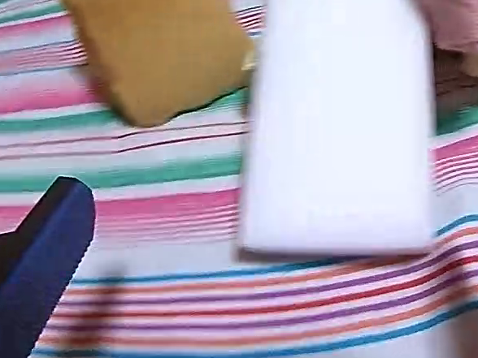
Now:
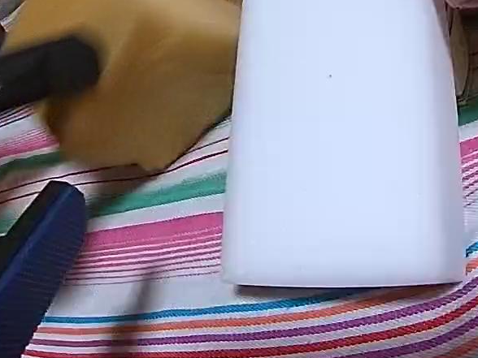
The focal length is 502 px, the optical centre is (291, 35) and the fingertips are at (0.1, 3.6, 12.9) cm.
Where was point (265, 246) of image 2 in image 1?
[278, 220]
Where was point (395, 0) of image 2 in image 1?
[399, 37]
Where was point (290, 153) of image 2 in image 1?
[310, 146]
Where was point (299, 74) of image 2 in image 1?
[318, 86]
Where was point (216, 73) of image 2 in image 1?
[195, 65]
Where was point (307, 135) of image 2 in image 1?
[325, 134]
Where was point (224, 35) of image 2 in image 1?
[208, 34]
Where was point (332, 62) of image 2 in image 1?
[346, 79]
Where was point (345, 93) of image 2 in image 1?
[357, 105]
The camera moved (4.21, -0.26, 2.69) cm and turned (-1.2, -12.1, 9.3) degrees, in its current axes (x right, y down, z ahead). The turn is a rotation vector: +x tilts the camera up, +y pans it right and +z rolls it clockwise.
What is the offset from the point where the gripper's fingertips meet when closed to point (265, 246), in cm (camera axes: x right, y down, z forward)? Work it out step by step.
Same point in image 1: (278, 220)
Lens distortion: significant, but it mostly cancels in the depth
With the camera's turn undone = (278, 220) rotated by (1.2, 12.1, -9.3) degrees = (414, 203)
Shift in x = 414 - 265 = 149 px
Pixels from centre = 414 - 291 = 123 px
Depth = (focal length · move right - pixels from centre · move ahead) / shift = (502 · 4.21 - 123 · 2.69) / 149 = (2113.42 - 330.87) / 149 = 1782.55 / 149 = 12.0 cm
Right of the camera ≈ -0.6 cm
Down from the camera ≈ 5.3 cm
Offset = (right, down, depth) - fingertips = (-0.6, 5.3, 12.0) - (0.1, 3.6, 12.9) = (-0.7, 1.7, -0.9) cm
Between the fingers? maybe
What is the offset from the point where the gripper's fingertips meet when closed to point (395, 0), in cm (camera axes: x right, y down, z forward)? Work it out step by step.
Same point in image 1: (399, 37)
Lens distortion: small
With the camera's turn undone = (399, 37) rotated by (1.2, 12.1, -9.3) degrees = (515, -2)
Shift in x = 515 - 395 = 120 px
Pixels from centre = 515 - 291 = 224 px
Depth = (focal length · move right - pixels from centre · move ahead) / shift = (502 · 4.21 - 224 · 2.69) / 120 = (2113.42 - 602.56) / 120 = 1510.86 / 120 = 12.6 cm
Right of the camera = (x - centre x) · depth / focal length = (395 - 291) · 12.6 / 502 = 2.6 cm
Down from the camera = (y - centre y) · depth / focal length = (0 - 35) · 12.6 / 502 = -0.9 cm
Offset = (right, down, depth) - fingertips = (2.6, -0.9, 12.6) - (0.1, 3.6, 12.9) = (2.5, -4.5, -0.3) cm
Between the fingers? no
